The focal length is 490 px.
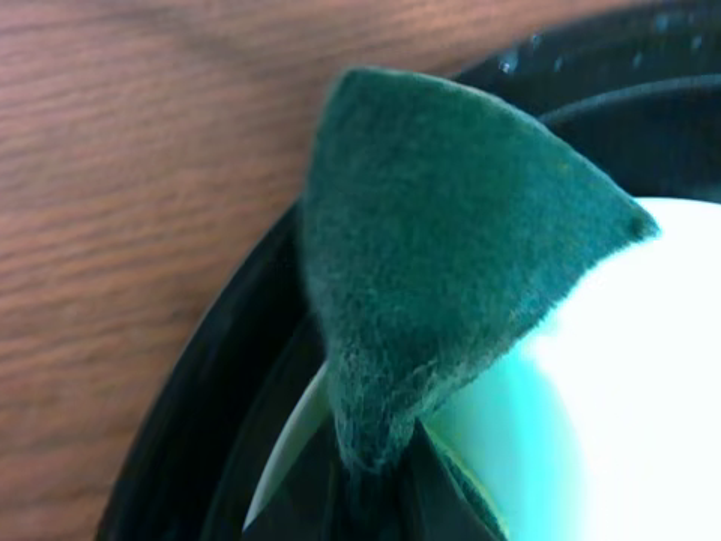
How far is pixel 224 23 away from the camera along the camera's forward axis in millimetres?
157

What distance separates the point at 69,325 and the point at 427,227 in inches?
3.88

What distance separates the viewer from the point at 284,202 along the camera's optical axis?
141mm

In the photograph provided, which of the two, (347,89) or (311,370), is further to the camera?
(347,89)

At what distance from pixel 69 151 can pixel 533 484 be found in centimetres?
15.7

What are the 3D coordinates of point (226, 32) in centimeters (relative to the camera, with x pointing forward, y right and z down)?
(15.6, -4.3, -7.6)

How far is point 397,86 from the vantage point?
0.477 ft

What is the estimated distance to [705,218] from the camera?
0.428 ft

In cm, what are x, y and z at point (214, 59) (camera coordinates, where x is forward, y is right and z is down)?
(15.3, -4.6, -6.6)

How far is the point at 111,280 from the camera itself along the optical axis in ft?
0.440

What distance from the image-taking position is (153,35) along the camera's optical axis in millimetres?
156

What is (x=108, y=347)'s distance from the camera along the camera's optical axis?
129 mm

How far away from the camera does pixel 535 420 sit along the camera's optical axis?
0.386 feet

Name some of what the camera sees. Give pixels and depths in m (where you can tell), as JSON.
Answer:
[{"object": "plate", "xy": [694, 392], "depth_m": 0.123}, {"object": "dark green sponge", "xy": [442, 257]}]

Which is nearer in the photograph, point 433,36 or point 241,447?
point 241,447

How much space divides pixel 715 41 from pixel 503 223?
96 millimetres
